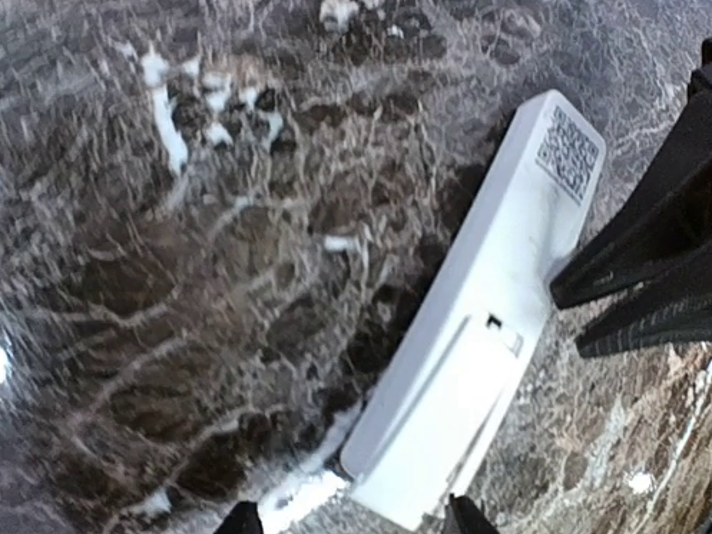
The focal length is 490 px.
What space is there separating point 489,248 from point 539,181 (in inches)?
1.28

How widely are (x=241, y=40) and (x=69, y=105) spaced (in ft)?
0.19

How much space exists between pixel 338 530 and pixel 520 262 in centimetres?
10.2

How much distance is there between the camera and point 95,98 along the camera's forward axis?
0.12 m

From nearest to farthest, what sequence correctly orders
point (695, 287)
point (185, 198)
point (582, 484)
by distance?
point (695, 287)
point (185, 198)
point (582, 484)

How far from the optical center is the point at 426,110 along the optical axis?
165 mm

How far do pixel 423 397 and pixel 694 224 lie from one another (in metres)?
0.10

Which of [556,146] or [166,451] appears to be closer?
[166,451]

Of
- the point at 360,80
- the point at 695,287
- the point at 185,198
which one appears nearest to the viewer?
the point at 695,287

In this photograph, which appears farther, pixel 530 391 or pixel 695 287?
pixel 530 391

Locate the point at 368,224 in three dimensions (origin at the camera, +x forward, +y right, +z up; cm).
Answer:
(15.3, 0.4, 1.3)

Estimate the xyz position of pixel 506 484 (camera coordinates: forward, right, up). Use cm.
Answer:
(16.6, 5.6, -8.1)

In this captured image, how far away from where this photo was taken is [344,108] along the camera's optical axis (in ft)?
0.50

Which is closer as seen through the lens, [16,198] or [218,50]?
[16,198]

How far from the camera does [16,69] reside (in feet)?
0.37

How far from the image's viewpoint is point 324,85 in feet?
0.49

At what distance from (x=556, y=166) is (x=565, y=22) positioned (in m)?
0.10

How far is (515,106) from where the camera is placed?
0.18m

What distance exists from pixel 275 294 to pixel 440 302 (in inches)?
1.90

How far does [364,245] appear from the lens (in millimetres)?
152

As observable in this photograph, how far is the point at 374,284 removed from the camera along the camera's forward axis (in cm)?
15.2

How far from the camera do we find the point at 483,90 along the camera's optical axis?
0.17 m

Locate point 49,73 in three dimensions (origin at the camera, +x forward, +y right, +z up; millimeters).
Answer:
(118, -91, 57)
